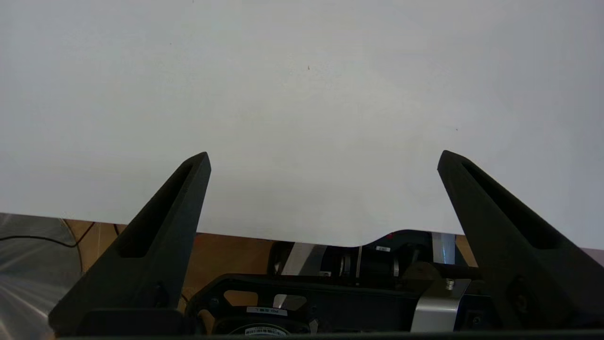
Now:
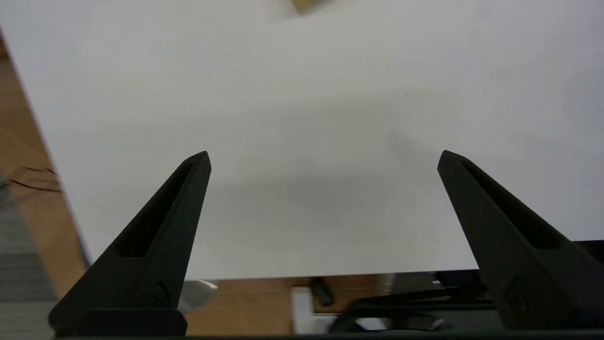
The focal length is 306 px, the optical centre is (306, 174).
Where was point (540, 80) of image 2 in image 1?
[409, 85]
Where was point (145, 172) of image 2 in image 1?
[21, 70]
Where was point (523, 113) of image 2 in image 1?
[395, 108]
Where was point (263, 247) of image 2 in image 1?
[140, 186]
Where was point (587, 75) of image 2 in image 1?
[439, 91]
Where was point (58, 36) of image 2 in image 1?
out of view
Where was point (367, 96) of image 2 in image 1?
[276, 59]
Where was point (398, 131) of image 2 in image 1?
[297, 97]
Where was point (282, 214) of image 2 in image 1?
[170, 153]
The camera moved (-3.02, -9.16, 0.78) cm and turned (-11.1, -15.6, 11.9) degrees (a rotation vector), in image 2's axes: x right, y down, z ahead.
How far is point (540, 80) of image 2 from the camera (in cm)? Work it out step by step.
Same point in image 1: (409, 85)
Lens distortion: small
Without the rotation = (409, 85) rotated by (11.1, 15.6, -11.9) degrees = (495, -38)
Disparity in y = -38 - 80 = -118 px
Pixels from centre = -38 - 174 = -212 px
Depth = (focal length × move down - pixels from centre × move ahead) / disparity = (306 × (-9.16) - (-212) × 0.78) / (-118) = (-2802.96 - (-165.36)) / (-118) = -2637.6 / (-118) = 22.4 cm
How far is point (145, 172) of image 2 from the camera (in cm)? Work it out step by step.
Same point in image 1: (21, 70)
Lens distortion: small
Without the rotation = (21, 70) rotated by (11.1, 15.6, -11.9) degrees = (118, 74)
Disparity in y = 74 - 172 = -98 px
Pixels from centre = 74 - 174 = -100 px
Depth = (focal length × move down - pixels from centre × move ahead) / disparity = (306 × (-9.16) - (-100) × 0.78) / (-98) = (-2802.96 - (-78)) / (-98) = -2724.96 / (-98) = 27.8 cm
